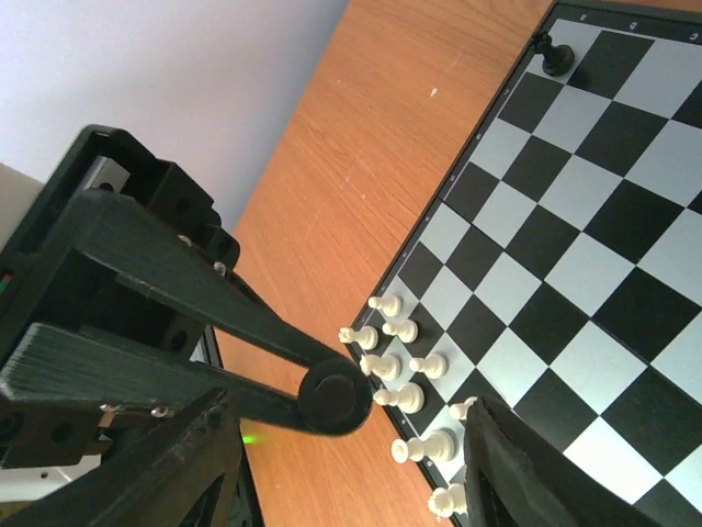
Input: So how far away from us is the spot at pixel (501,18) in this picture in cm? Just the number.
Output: 31.1
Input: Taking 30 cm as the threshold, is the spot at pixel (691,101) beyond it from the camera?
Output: no
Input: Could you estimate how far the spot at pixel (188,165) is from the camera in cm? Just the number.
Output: 59.9
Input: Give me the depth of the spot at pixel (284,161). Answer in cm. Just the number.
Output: 54.0
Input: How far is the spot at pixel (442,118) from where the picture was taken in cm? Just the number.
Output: 34.0
